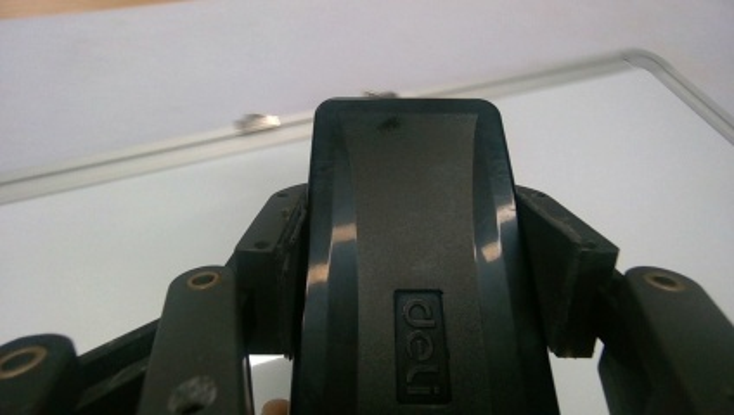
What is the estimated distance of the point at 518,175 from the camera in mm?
198

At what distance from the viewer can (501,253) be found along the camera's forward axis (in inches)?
3.24

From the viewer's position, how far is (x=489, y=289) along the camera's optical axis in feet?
0.26

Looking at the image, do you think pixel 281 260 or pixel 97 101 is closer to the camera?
pixel 281 260

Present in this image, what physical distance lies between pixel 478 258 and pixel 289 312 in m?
0.04

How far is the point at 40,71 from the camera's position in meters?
0.22

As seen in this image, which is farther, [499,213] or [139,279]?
[139,279]

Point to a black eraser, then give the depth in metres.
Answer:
[407,260], 0.080 metres

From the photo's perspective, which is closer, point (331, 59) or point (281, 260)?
point (281, 260)

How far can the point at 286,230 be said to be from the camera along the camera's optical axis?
77 millimetres

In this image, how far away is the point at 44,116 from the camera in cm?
20.1

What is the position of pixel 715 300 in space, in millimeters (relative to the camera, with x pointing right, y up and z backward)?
(161, -43, -173)

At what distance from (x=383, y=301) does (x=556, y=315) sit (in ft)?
0.11

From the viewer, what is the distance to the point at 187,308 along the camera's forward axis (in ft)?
0.20

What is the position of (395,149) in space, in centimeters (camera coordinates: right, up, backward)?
(0.7, 1.5, -9.6)

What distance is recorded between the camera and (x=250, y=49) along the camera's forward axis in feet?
0.80

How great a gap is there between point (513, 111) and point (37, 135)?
261 mm

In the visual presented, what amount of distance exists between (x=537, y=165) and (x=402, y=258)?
0.15 m
